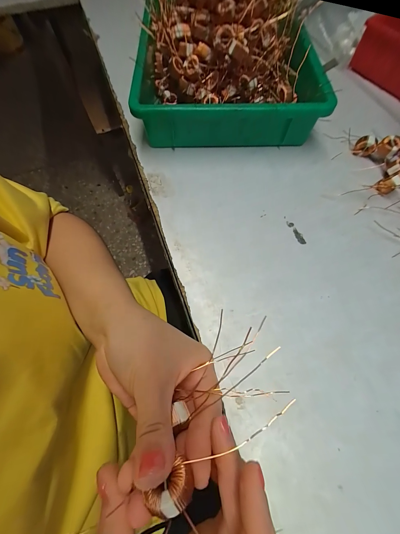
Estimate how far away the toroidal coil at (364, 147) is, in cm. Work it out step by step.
Endpoints: (353, 146), (377, 146)
Real size ≈ 3.2 cm
Apparent size = 377 − 353 = 24 px
Focal length ≈ 220 px
Depth = focal length × real size ÷ apparent size = 220 × 3.2 ÷ 24 = 29.3 cm
